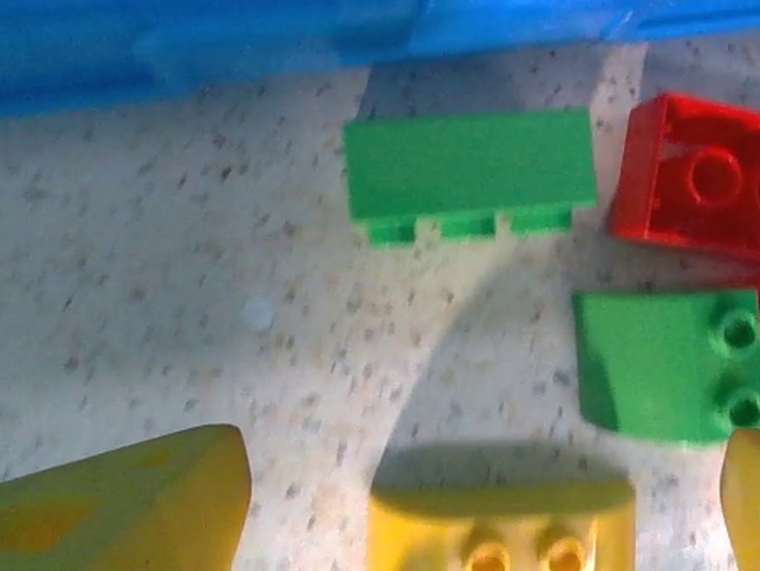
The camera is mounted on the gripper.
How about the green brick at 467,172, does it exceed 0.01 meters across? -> Yes.
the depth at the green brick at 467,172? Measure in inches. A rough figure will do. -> 5 inches.
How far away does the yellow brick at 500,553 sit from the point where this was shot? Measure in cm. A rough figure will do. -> 13 centimeters.
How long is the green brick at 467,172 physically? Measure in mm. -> 47 millimeters.
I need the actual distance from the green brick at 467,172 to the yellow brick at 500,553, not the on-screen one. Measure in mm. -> 77 millimeters.
